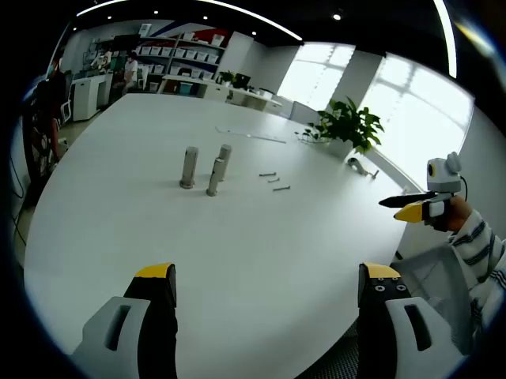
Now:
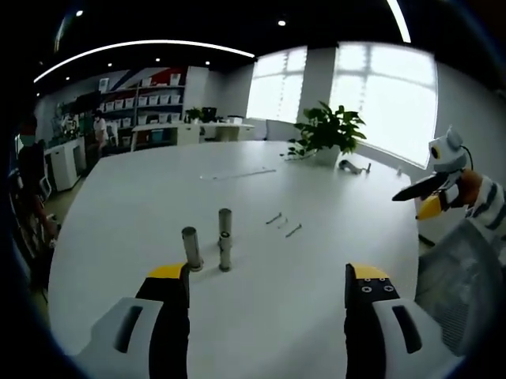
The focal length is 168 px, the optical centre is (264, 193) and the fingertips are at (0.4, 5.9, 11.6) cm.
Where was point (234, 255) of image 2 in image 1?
[222, 187]
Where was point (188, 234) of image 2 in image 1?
[190, 154]
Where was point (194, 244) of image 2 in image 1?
[191, 165]
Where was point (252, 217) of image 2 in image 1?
[249, 167]
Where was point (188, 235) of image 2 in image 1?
[189, 154]
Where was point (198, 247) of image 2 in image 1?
[194, 170]
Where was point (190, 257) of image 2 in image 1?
[185, 176]
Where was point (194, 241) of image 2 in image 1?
[191, 161]
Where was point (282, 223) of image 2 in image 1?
[274, 180]
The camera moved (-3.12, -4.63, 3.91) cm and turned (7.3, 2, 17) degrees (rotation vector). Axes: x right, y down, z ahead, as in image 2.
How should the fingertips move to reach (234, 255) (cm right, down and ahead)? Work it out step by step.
In image 1: (222, 187)
Lens distortion: too large to triangulate
Depth ≈ 24.4 cm
Right of the camera ≈ -4.6 cm
Down from the camera ≈ 9.5 cm
Offset = (right, down, depth) - fingertips = (-4.6, 9.5, 24.4) - (0.4, 5.9, 11.6) = (-5.0, 3.6, 12.8) cm
Is that point where the fingertips would close? no
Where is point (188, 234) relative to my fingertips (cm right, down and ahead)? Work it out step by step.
In image 1: (190, 154)
Lens distortion: too large to triangulate
Depth ≈ 18.0 cm
Right of the camera ≈ -9.0 cm
Down from the camera ≈ 4.9 cm
Offset = (right, down, depth) - fingertips = (-9.0, 4.9, 18.0) - (0.4, 5.9, 11.6) = (-9.4, -1.0, 6.4) cm
Is that point where the fingertips would close? no
